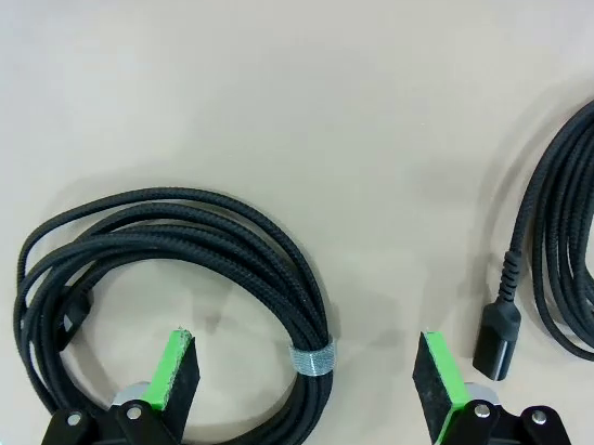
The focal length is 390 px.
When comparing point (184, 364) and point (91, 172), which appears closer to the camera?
point (184, 364)

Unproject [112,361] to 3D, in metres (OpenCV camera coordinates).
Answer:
(-0.087, 0.065, 0.162)

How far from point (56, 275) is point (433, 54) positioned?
163mm

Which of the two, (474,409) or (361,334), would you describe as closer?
(474,409)

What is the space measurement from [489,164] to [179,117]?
0.118 metres

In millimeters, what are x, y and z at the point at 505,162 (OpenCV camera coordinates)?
(81, -24, 137)

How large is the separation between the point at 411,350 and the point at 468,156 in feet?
0.272

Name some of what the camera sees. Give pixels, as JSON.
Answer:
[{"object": "grey tie", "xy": [310, 358]}]

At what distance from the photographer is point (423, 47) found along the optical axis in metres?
0.129

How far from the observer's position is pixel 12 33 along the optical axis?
129mm

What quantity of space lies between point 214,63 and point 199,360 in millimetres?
122

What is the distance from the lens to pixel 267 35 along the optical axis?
130 mm

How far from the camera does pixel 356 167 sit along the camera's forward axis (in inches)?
5.49

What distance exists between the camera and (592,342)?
13.9cm

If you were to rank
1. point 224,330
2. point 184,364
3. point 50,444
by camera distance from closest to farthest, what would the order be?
point 50,444 → point 184,364 → point 224,330

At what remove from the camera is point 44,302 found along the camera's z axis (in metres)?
0.135

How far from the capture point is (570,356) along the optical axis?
0.155 metres

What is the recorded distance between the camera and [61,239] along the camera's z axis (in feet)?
0.491
